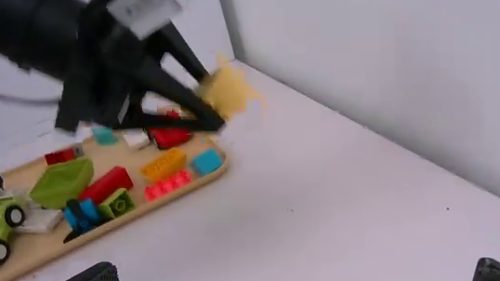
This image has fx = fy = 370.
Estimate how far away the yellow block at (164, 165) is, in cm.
51.0
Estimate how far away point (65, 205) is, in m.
0.47
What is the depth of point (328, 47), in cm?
58.5
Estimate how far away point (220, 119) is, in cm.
26.9
